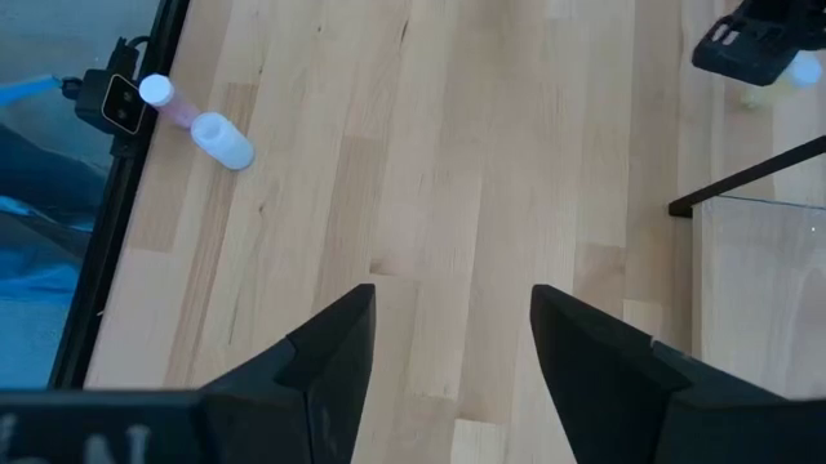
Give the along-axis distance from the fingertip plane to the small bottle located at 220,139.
~26.3 centimeters
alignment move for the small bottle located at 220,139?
17.2 centimeters to the left and 0.4 centimeters up
